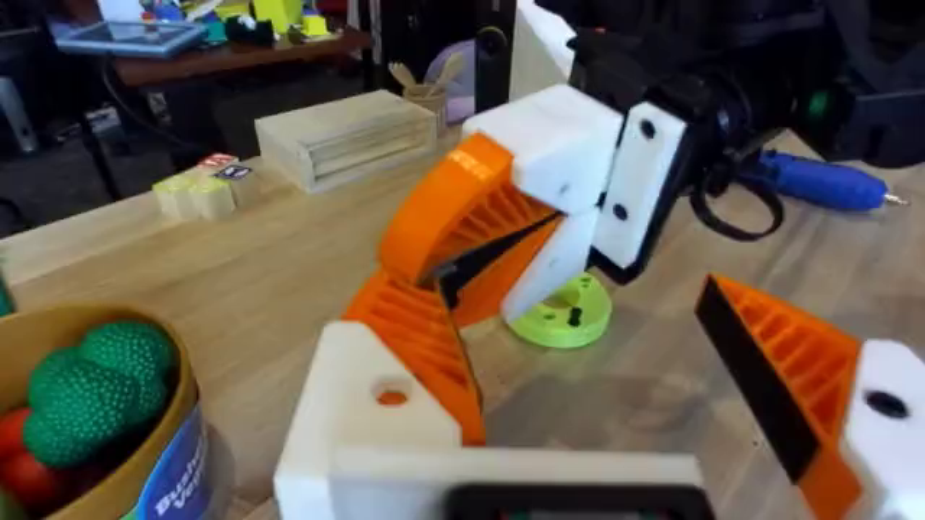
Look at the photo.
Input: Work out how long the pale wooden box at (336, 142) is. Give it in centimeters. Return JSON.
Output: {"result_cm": 21.2}
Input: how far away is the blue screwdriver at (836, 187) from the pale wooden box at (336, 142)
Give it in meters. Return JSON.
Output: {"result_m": 0.565}
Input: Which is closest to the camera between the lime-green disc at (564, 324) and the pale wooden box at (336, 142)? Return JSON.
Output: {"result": "lime-green disc"}
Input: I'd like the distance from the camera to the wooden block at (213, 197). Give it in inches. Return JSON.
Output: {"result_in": 21.3}
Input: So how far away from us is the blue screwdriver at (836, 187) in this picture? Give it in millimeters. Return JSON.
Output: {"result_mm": 587}
